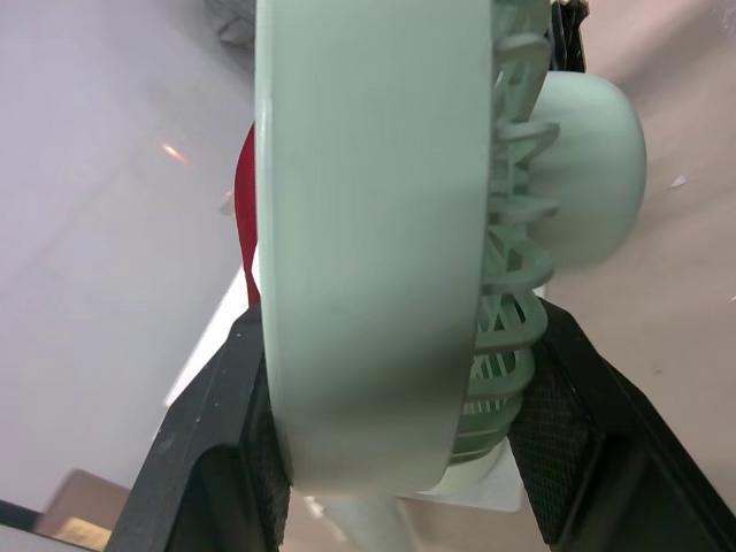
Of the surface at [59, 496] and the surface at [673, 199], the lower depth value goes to the surface at [673, 199].
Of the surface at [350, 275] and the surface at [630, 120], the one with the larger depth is the surface at [630, 120].
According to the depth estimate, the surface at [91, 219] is 827 millimetres from the camera.
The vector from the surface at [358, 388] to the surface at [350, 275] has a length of 15 millimetres.
